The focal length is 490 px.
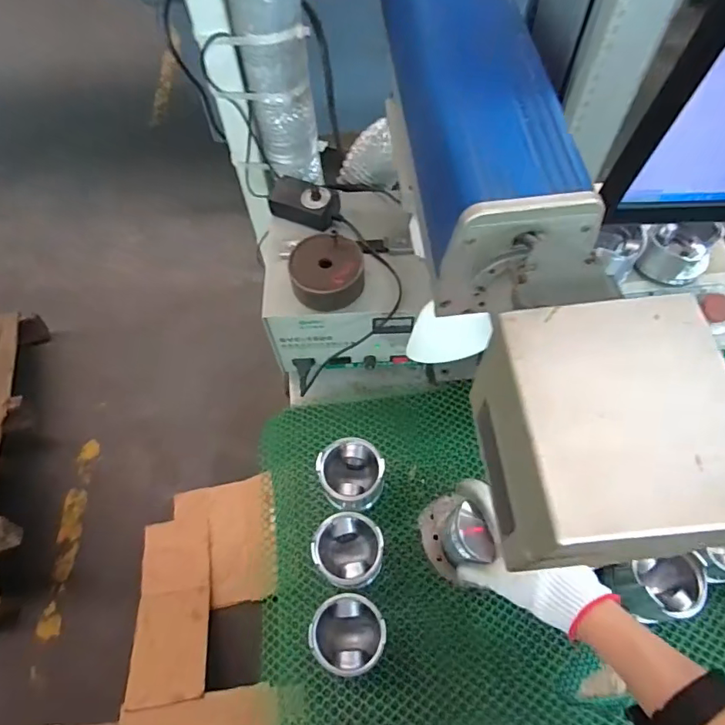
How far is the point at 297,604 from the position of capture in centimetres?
55.9

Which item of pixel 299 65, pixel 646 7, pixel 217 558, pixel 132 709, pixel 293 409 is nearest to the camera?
pixel 646 7

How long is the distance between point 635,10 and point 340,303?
1.193 ft

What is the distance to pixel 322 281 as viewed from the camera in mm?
582

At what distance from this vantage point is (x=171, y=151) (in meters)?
2.438

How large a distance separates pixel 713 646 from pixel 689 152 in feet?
1.687

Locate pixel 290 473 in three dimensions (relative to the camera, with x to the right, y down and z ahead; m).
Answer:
(-0.096, 0.150, 0.639)

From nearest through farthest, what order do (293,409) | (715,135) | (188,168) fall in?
(715,135) < (293,409) < (188,168)

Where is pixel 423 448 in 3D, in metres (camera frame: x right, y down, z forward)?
(0.080, 0.119, 0.653)

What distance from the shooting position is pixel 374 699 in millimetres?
503

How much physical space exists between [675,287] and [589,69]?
0.453 m

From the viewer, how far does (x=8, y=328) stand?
158.7cm

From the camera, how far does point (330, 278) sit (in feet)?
1.924

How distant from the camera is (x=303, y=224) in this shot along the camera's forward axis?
679mm

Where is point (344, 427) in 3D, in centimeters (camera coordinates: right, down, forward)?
(-2.6, 9.4, 67.7)

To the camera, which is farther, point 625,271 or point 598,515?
point 625,271

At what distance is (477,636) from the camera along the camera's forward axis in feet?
1.758

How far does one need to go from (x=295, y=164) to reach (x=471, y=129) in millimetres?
450

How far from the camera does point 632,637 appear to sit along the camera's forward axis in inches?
14.77

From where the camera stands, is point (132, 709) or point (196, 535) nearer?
point (132, 709)

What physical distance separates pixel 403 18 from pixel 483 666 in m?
0.640

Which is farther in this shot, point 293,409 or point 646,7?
point 293,409

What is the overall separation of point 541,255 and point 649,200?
0.298 metres
